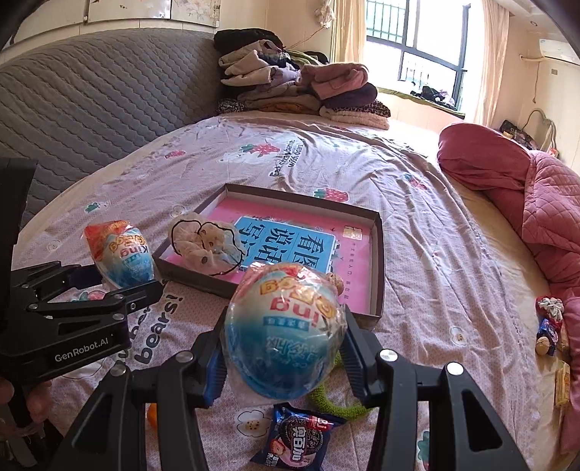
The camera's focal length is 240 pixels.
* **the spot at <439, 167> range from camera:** 65 centimetres
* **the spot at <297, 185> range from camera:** 51 centimetres
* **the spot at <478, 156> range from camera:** 57 centimetres
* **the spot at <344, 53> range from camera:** 186 centimetres
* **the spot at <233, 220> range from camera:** 40 centimetres
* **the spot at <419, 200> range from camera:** 50 centimetres
